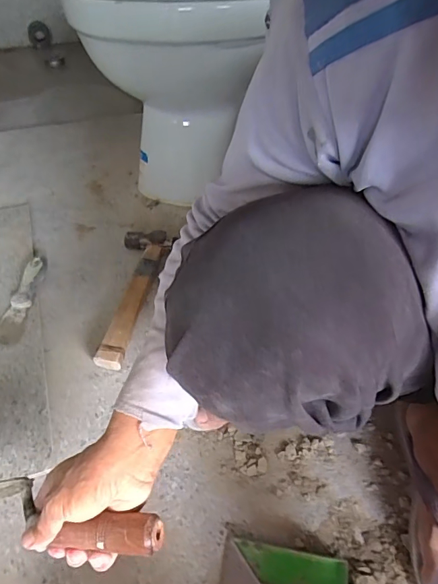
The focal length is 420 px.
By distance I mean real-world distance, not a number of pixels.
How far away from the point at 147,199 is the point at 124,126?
0.365 meters

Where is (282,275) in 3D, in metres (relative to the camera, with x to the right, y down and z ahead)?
(0.026, -0.007, 0.179)

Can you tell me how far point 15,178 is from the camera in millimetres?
906

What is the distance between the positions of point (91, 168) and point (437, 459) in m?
0.881

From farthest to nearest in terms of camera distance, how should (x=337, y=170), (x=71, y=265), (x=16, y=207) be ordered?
(x=16, y=207), (x=71, y=265), (x=337, y=170)

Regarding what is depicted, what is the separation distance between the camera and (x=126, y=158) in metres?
1.001

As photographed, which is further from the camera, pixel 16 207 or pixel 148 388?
pixel 16 207

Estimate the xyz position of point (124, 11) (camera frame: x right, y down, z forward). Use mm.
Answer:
(-134, -390, 580)

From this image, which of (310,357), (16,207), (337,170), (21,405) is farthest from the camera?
(16,207)

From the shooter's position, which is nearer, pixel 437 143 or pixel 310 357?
pixel 310 357

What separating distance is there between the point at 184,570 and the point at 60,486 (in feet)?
0.678

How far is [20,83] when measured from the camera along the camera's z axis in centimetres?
131.0

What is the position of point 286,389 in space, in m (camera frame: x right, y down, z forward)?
(0.029, 0.043, 0.181)

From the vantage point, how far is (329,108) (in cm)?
21.2

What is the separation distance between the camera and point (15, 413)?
541mm

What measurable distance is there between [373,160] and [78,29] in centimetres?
58.3

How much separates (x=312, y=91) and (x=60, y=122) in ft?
3.617

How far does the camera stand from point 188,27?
1.952 ft

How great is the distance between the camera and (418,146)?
204 mm

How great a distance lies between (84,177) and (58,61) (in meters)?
0.692

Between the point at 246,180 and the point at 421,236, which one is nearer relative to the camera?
the point at 421,236

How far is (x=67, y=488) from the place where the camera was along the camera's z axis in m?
0.317

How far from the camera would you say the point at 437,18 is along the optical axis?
0.171m
